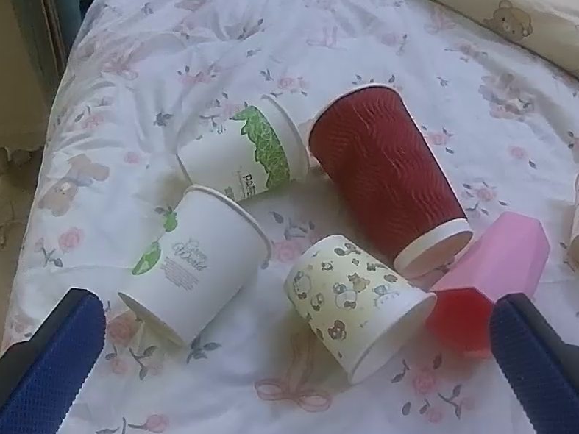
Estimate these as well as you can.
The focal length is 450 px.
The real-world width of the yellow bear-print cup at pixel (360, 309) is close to 6 centimetres.
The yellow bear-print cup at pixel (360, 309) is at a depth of 23 centimetres.
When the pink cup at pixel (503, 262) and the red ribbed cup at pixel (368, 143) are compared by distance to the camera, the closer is the pink cup.
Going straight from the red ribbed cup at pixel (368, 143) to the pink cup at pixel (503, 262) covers 12 centimetres.
